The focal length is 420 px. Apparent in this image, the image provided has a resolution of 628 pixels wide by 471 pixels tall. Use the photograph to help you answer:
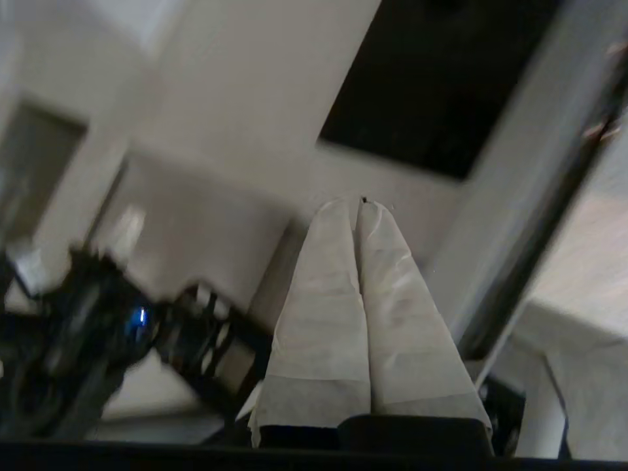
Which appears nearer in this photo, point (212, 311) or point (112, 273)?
point (112, 273)

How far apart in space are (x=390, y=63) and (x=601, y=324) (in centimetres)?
40.5

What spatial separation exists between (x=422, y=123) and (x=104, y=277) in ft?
1.432

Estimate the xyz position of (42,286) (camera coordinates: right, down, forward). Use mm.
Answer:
(-307, 58, 472)

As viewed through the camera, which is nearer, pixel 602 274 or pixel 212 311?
pixel 602 274

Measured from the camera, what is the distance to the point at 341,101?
0.609m

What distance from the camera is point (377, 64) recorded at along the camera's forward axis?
0.590 metres

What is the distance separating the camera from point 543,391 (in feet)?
2.840

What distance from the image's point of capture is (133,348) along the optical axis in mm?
551

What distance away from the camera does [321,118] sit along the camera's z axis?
0.620m

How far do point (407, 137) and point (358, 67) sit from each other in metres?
0.143

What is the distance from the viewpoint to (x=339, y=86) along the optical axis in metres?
0.615

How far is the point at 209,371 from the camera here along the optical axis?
27.15 inches

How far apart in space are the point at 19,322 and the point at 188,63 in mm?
558

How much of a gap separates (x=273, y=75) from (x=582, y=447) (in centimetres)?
104.5

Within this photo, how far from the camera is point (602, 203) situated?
16.95 inches

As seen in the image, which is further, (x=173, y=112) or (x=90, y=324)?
(x=173, y=112)

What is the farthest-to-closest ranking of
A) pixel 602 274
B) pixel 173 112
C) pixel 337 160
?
pixel 173 112, pixel 337 160, pixel 602 274

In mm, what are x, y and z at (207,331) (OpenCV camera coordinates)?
(-176, 159, 697)

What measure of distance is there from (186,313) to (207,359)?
3.40 inches

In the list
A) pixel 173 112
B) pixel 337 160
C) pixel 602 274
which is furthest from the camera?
pixel 173 112

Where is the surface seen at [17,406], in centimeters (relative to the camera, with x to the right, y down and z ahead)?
(-33.4, 19.3, 46.8)

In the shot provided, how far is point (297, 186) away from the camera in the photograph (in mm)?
620
